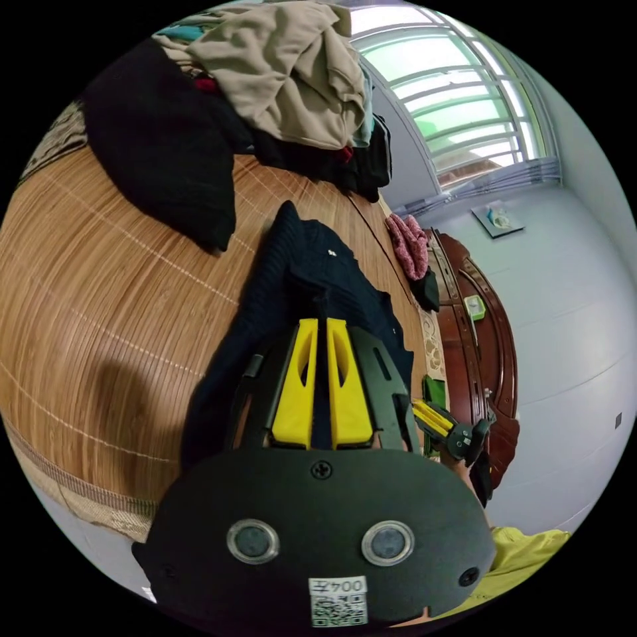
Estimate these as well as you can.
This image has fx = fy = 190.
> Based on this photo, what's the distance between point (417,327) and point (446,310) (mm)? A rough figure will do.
~471 mm
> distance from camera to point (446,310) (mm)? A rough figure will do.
It's 1110 mm away.
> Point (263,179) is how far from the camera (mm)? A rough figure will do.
Approximately 211 mm.
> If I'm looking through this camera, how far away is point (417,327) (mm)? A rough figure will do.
Roughly 857 mm.
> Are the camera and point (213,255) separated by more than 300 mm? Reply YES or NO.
NO
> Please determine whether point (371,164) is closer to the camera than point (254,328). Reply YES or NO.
NO
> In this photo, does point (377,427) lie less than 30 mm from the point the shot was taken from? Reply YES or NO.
NO
